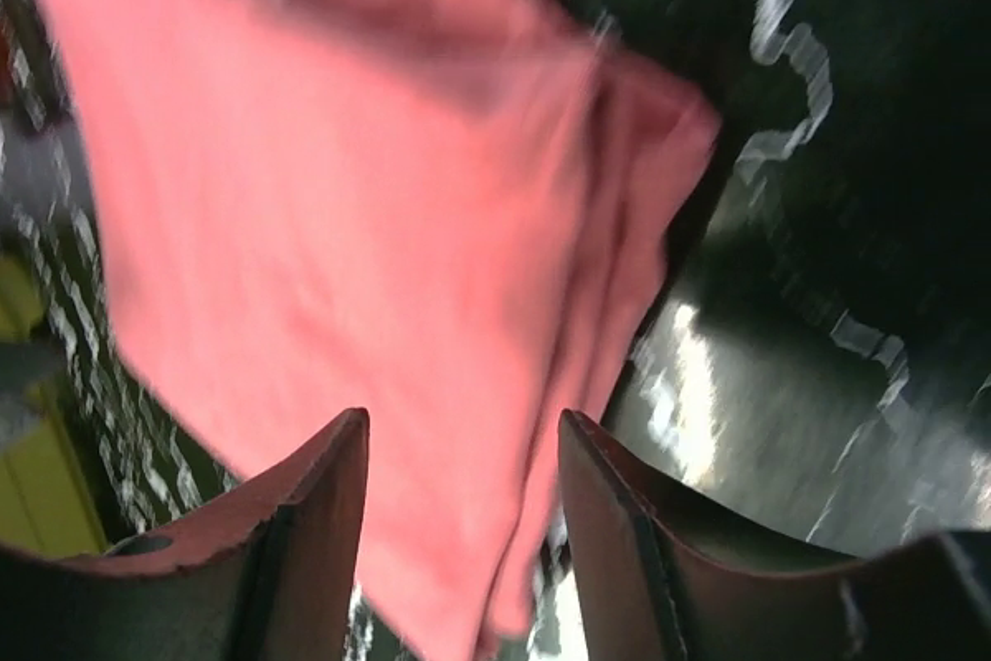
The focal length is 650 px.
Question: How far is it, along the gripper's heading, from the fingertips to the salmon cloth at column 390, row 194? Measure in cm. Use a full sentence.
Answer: The axial distance from the jaws to the salmon cloth at column 390, row 194 is 6.0 centimeters.

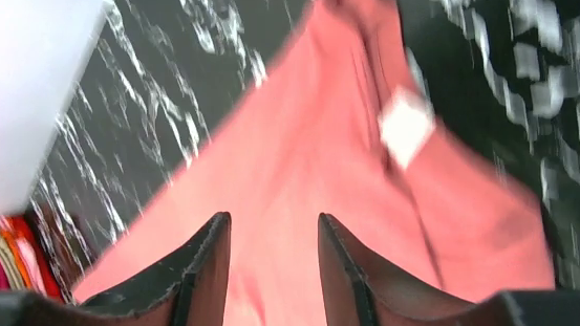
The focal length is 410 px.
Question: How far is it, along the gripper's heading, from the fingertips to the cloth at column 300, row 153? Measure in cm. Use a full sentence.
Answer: The axial distance from the jaws to the cloth at column 300, row 153 is 13.5 centimeters.

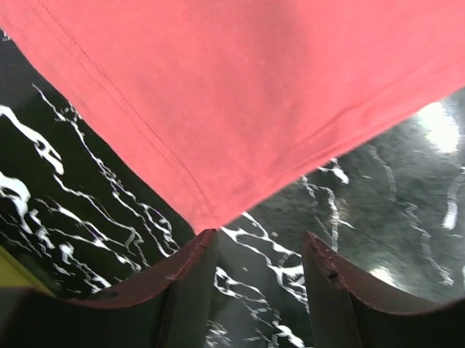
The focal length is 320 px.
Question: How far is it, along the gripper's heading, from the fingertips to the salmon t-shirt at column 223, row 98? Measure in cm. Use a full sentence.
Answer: The axial distance from the jaws to the salmon t-shirt at column 223, row 98 is 7.0 centimeters.

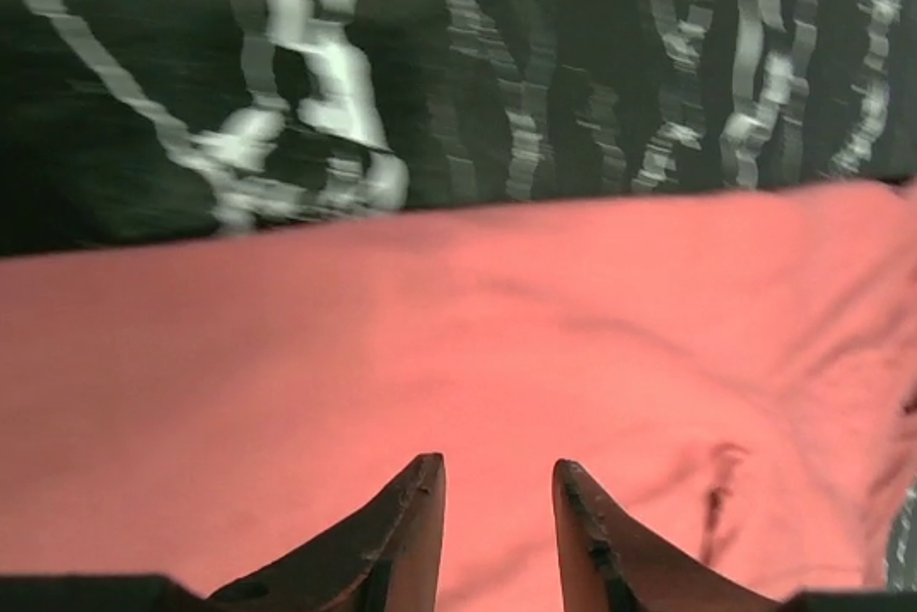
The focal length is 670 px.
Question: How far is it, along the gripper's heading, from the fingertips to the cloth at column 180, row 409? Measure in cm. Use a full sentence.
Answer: The axial distance from the jaws to the cloth at column 180, row 409 is 2.0 centimeters.

